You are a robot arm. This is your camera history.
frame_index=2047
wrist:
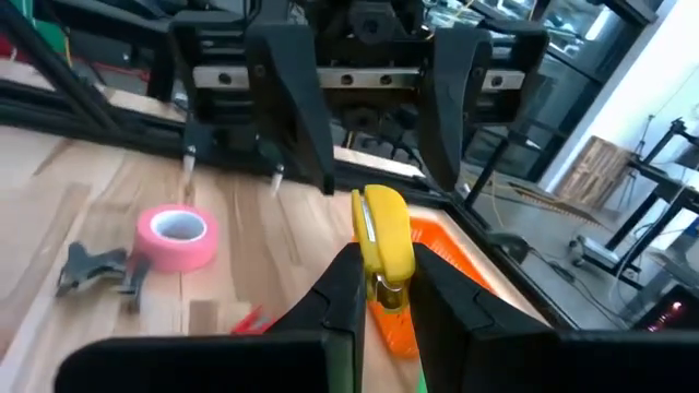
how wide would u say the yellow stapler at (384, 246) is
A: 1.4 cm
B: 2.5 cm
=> A
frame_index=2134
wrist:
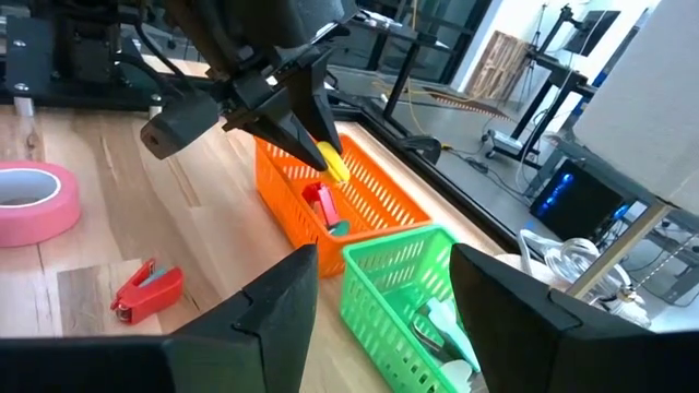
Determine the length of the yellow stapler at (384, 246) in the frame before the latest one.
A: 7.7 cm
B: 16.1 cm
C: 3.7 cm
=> C
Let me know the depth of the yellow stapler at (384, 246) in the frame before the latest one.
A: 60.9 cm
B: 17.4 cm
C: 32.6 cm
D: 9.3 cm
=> D
